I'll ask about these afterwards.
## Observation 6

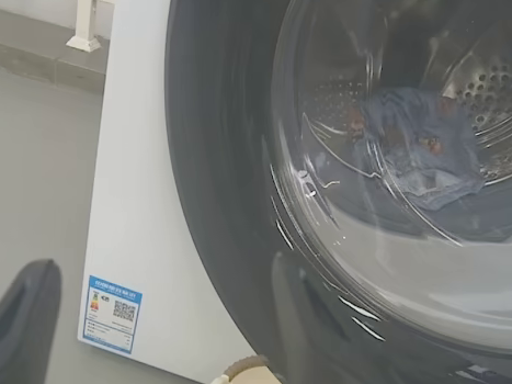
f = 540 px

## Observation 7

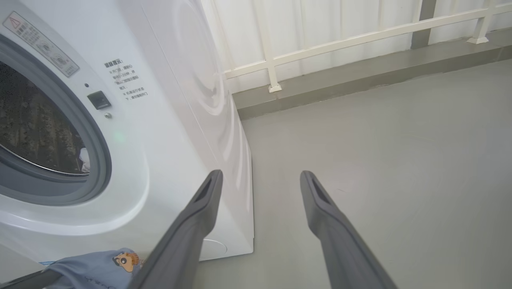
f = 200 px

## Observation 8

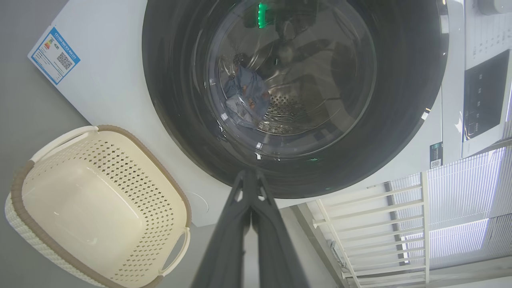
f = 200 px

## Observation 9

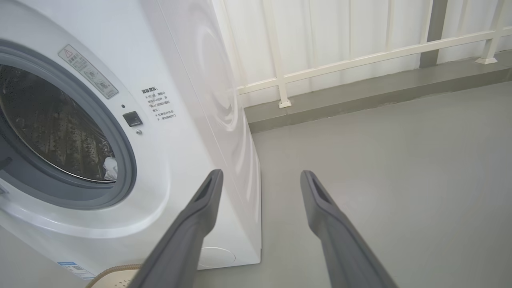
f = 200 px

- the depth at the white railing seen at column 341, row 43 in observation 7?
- about 105.5 cm
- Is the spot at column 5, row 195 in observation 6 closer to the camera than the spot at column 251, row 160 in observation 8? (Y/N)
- N
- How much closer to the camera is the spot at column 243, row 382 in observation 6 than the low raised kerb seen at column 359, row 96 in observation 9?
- 49.7 cm
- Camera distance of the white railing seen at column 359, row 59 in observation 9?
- about 109.1 cm
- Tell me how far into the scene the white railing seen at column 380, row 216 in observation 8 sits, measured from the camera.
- about 172.9 cm
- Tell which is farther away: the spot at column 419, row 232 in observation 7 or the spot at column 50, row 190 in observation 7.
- the spot at column 419, row 232 in observation 7
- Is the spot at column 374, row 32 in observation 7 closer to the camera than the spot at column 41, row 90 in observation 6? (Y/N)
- Y
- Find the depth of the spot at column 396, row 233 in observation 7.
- about 48.1 cm
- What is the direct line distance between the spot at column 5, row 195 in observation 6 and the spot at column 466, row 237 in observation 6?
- about 77.5 cm
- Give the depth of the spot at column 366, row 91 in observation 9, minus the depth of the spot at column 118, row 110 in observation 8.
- 68.6 cm
